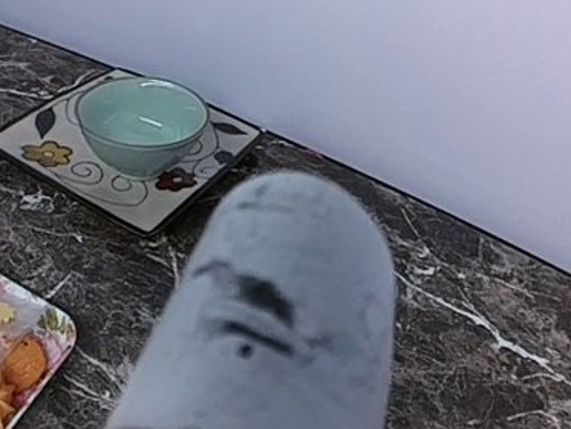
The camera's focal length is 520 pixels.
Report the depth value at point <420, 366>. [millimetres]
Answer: 394 millimetres
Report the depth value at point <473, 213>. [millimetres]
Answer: 576 millimetres
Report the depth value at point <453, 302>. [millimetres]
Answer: 457 millimetres
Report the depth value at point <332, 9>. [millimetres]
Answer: 518 millimetres
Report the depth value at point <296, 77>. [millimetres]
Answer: 576 millimetres
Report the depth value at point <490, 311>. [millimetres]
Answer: 459 millimetres
